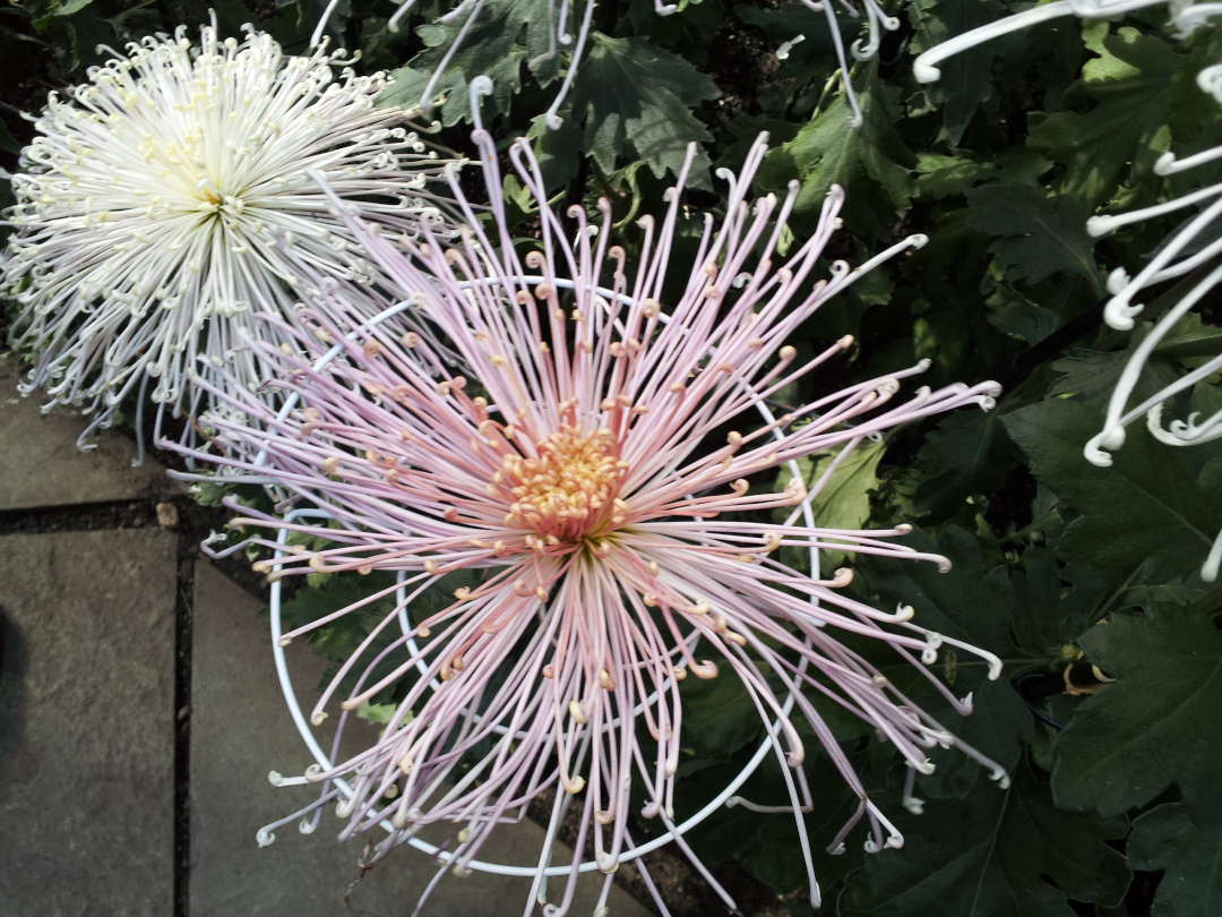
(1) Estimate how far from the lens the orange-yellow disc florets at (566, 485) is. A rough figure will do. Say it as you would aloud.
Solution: twenty-six centimetres
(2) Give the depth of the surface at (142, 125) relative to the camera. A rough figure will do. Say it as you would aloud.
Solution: thirty-five centimetres
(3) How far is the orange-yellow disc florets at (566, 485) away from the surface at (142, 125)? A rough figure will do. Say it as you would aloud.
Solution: nineteen centimetres
